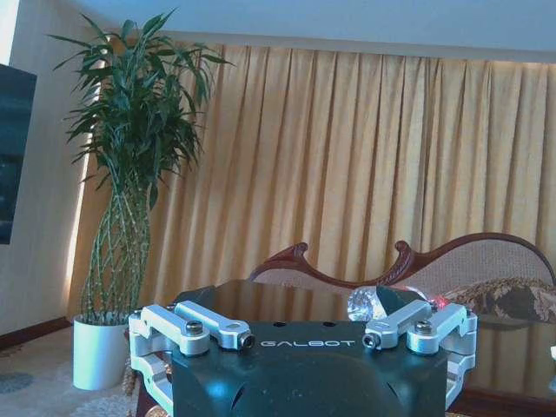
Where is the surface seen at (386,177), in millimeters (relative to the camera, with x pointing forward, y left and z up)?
(2409, -751, 246)

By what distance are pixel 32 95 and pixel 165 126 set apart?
74.0 centimetres

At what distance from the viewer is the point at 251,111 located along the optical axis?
2584mm

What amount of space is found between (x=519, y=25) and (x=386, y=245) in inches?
58.97

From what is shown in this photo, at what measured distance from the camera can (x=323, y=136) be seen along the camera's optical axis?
8.238 feet

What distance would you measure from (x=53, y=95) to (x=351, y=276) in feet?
7.79

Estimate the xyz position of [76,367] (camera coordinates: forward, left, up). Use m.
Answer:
(1.791, 1.077, -0.822)

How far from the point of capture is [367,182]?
2443 millimetres

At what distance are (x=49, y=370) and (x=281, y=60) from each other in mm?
2529

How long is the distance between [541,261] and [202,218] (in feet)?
6.92

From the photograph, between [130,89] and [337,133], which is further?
[337,133]

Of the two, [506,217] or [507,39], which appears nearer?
[507,39]

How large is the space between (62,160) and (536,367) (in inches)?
109.80

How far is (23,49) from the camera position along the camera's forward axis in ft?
6.67

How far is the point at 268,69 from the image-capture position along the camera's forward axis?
2.59 metres

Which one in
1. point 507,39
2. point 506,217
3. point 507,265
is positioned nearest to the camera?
point 507,265

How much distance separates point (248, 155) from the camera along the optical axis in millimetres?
2564

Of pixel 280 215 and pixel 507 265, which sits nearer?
pixel 507 265

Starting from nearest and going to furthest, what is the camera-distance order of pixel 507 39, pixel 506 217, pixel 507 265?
pixel 507 265 → pixel 507 39 → pixel 506 217

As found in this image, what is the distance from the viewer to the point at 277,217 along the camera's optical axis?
8.246ft

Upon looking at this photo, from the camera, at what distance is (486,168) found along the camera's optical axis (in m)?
2.39

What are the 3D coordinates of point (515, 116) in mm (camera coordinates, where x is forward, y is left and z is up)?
(2384, -1660, 673)

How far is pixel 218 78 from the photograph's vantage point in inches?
103.39
